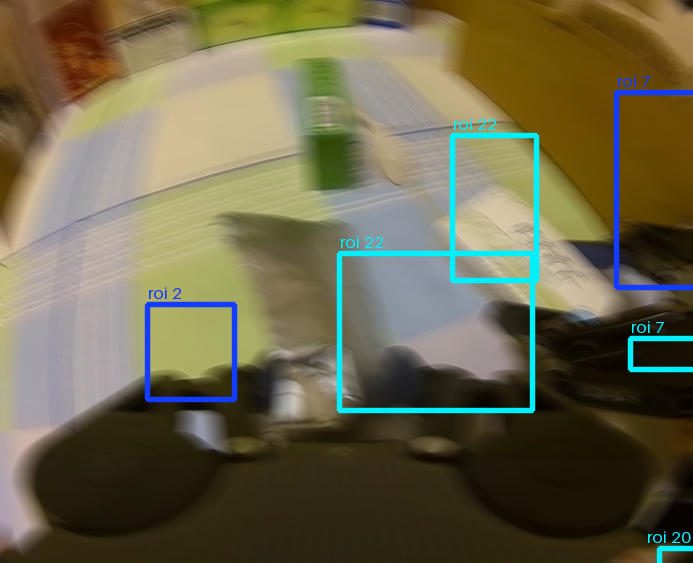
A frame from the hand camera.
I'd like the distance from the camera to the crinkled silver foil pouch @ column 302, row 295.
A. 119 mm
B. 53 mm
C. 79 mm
A.
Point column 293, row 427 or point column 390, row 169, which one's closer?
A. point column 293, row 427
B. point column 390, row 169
A.
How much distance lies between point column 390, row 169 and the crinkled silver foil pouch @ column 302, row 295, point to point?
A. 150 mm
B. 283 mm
A.
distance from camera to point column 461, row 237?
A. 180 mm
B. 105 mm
A.
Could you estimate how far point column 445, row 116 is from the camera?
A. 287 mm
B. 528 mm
A.
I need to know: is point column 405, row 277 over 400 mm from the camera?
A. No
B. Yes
A.
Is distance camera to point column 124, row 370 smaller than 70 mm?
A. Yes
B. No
B.
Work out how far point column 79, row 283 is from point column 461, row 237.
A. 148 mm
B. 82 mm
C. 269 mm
C.
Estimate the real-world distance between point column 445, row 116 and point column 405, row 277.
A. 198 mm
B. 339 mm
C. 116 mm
A.
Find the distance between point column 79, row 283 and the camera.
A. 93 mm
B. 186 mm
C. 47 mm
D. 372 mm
B.
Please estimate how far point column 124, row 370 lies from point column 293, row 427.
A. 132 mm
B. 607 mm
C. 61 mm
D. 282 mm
A.
